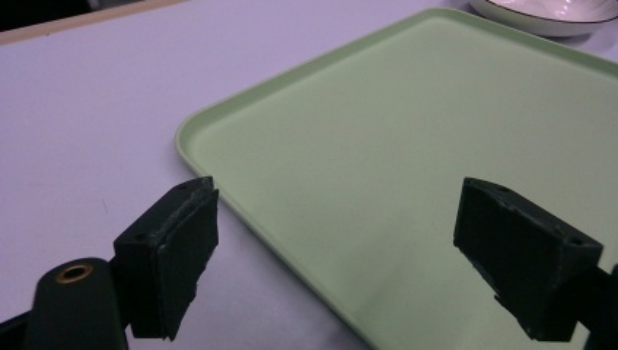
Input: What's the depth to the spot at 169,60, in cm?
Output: About 30.6 cm
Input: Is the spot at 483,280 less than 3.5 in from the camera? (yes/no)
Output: No
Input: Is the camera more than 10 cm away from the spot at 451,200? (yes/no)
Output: Yes
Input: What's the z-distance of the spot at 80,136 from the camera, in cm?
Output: About 23.0 cm
